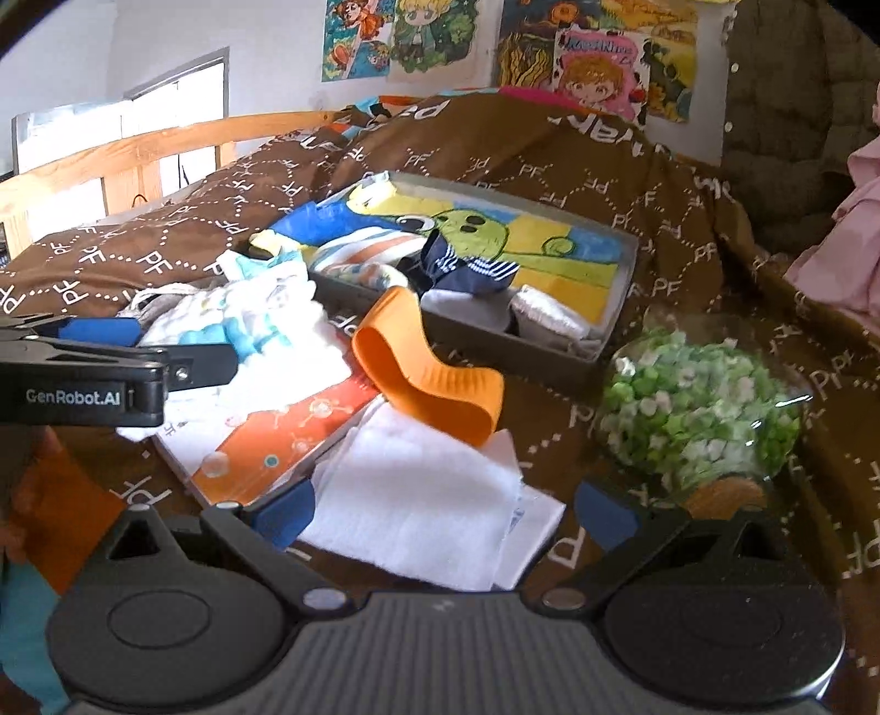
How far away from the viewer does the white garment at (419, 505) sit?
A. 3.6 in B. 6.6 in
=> B
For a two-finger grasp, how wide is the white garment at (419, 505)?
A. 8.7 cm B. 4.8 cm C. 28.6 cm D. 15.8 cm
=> A
